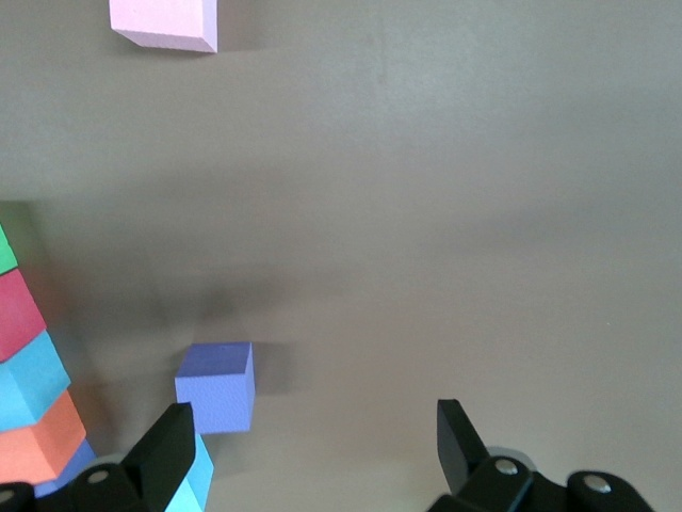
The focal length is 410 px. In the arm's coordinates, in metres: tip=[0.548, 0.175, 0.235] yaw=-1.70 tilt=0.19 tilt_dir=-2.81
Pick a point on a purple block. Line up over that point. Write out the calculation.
Purple block: at (214, 379)
Where the gripper would land: (307, 249)
Gap right in the image ≈ -0.085 m
Gap up in the image ≈ -0.098 m
Image right, in the arm's axes = (cos(yaw), sin(yaw)) = (cos(-1.70), sin(-1.70)) = (-0.129, -0.992)
Image up, in the arm's axes = (-sin(yaw), cos(yaw)) = (0.992, -0.129)
Move = gap right × image right + gap up × image up = -0.085 × (-0.129, -0.992) + (-0.098) × (0.992, -0.129) = (-0.086, 0.097) m
New position = tip + move = (0.548, 0.175) + (-0.086, 0.097) = (0.462, 0.272) m
Distance to move = √((-0.086)² + 0.097²) = 0.130 m
Lined up already (within 0.02 m)? 0.130 ≥ 0.02, so no
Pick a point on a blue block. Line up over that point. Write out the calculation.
Blue block: at (34, 379)
Where the gripper would land: (307, 249)
Gap right in the image ≈ -0.244 m
Gap up in the image ≈ -0.097 m
Image right, in the arm's axes = (cos(yaw), sin(yaw)) = (cos(-1.70), sin(-1.70)) = (-0.129, -0.992)
Image up, in the arm's axes = (-sin(yaw), cos(yaw)) = (0.992, -0.129)
Move = gap right × image right + gap up × image up = -0.244 × (-0.129, -0.992) + (-0.097) × (0.992, -0.129) = (-0.065, 0.255) m
New position = tip + move = (0.548, 0.175) + (-0.065, 0.255) = (0.483, 0.430) m
Distance to move = √((-0.065)² + 0.255²) = 0.263 m
Lined up already (within 0.02 m)? 0.263 ≥ 0.02, so no
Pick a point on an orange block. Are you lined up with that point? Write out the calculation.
Orange block: at (36, 452)
Where the gripper would land: (307, 249)
Gap right in the image ≈ -0.243 m
Gap up in the image ≈ -0.158 m
Image right, in the arm's axes = (cos(yaw), sin(yaw)) = (cos(-1.70), sin(-1.70)) = (-0.129, -0.992)
Image up, in the arm's axes = (-sin(yaw), cos(yaw)) = (0.992, -0.129)
Move = gap right × image right + gap up × image up = -0.243 × (-0.129, -0.992) + (-0.158) × (0.992, -0.129) = (-0.125, 0.261) m
New position = tip + move = (0.548, 0.175) + (-0.125, 0.261) = (0.423, 0.436) m
Distance to move = √((-0.125)² + 0.261²) = 0.289 m
Lined up (within 0.02 m)? 0.289 ≥ 0.02, so no
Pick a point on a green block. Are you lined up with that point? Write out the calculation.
Green block: at (7, 261)
Where the gripper would land: (307, 249)
Gap right in the image ≈ -0.260 m
Gap up in the image ≈ 0.002 m
Image right, in the arm's axes = (cos(yaw), sin(yaw)) = (cos(-1.70), sin(-1.70)) = (-0.129, -0.992)
Image up, in the arm's axes = (-sin(yaw), cos(yaw)) = (0.992, -0.129)
Move = gap right × image right + gap up × image up = -0.260 × (-0.129, -0.992) + 0.002 × (0.992, -0.129) = (0.036, 0.258) m
New position = tip + move = (0.548, 0.175) + (0.036, 0.258) = (0.584, 0.433) m
Distance to move = √(0.036² + 0.258²) = 0.260 m
Lined up (within 0.02 m)? 0.260 ≥ 0.02, so no
